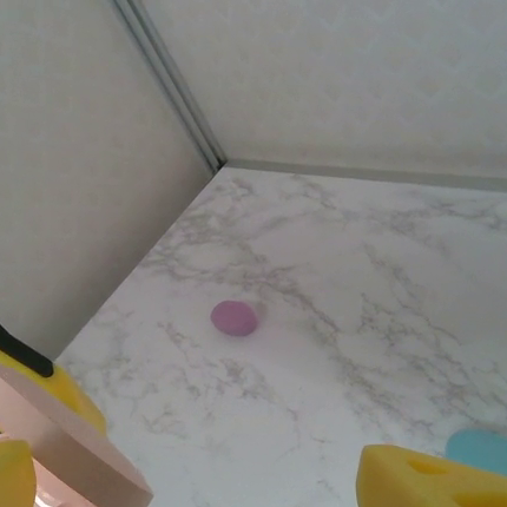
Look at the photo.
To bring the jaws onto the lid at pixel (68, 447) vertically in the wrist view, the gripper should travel 0.2 cm up.
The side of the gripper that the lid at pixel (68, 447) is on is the left.
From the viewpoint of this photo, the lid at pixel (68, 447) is 9.4 cm away.
